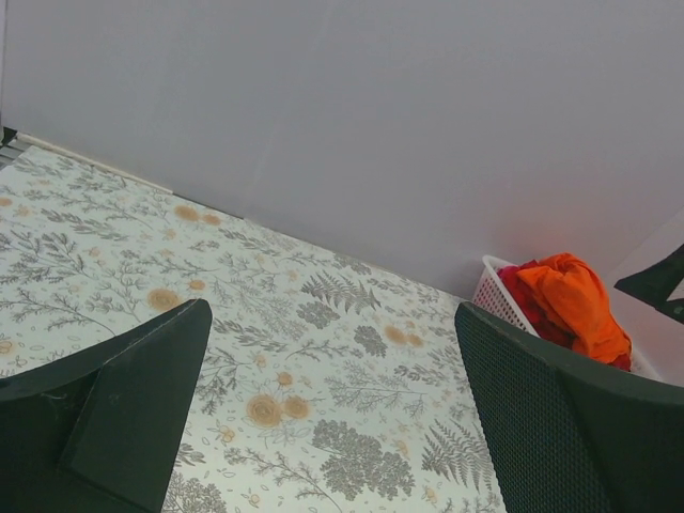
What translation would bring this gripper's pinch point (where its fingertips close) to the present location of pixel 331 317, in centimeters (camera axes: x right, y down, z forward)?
(-0.1, 6.9, 48.7)

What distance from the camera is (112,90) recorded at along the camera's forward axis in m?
0.616

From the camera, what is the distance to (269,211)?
2.512 ft

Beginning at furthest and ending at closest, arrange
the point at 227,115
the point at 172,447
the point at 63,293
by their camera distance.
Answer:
the point at 227,115 > the point at 63,293 > the point at 172,447

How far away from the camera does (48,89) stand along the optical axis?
1.983 ft

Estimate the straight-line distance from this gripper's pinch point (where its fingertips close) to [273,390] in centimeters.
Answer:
36.6

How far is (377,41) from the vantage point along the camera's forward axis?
617mm

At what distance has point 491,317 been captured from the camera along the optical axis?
123mm

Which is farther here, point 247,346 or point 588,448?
point 247,346

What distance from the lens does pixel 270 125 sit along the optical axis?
26.54 inches

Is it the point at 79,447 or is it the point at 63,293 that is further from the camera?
the point at 63,293

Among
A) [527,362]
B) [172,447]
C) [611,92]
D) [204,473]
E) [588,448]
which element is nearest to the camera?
[588,448]

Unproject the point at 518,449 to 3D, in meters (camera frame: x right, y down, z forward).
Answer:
(0.044, 0.045, 0.099)

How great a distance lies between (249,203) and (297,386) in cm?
37.0

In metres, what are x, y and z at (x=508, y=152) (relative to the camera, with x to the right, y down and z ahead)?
(0.313, -0.194, 0.747)

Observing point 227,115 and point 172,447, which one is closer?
point 172,447

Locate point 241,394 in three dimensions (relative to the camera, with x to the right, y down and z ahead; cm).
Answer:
(-10.1, 14.7, 45.8)

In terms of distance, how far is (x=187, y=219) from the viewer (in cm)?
65.6

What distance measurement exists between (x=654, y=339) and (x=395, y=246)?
0.555 meters

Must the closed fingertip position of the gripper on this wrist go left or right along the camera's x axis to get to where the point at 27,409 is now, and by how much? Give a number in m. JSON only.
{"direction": "left", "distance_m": 0.045}

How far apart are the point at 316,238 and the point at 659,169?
67.8cm

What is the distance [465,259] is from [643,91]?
1.375 ft

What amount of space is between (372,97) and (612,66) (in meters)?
0.399

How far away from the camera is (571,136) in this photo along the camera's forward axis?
0.740m

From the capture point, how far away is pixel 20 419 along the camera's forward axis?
2.43 inches

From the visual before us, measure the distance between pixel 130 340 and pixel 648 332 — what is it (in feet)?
3.373

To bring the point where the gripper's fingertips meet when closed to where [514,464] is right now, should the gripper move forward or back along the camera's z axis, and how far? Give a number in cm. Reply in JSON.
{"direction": "back", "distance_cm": 4.8}
